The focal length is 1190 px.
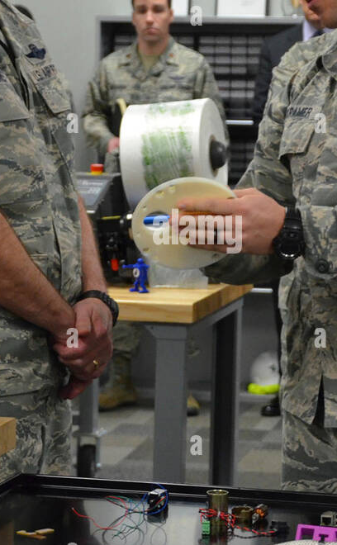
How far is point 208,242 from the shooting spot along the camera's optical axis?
5.79 ft

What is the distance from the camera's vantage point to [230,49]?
234 inches

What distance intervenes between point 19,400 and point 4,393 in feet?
0.12

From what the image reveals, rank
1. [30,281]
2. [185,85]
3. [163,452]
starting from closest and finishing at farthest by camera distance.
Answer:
[30,281] → [163,452] → [185,85]

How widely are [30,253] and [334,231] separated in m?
0.50

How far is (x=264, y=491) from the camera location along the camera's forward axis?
148 centimetres

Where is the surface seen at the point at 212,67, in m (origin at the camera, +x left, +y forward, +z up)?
(-0.22, 5.97, 1.03)

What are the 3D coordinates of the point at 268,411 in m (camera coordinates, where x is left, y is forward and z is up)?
(-0.47, 5.59, -0.65)

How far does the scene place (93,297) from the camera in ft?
6.68

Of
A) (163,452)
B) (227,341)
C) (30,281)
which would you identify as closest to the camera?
(30,281)

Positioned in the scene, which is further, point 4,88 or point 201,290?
point 201,290

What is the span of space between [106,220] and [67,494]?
1.67 meters

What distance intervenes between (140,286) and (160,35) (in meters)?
2.95

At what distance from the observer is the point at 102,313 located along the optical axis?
6.62ft

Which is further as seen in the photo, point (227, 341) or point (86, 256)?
point (227, 341)

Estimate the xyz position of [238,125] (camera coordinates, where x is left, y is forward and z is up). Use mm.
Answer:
(-343, 5836, 724)

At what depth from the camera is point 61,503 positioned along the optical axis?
4.93 ft

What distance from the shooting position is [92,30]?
628 centimetres

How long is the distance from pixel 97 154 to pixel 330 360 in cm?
429

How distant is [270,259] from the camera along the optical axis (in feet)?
6.44

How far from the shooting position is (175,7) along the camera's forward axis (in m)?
6.14

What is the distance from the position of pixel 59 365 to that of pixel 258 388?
4016 mm

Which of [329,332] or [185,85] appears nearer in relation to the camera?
[329,332]
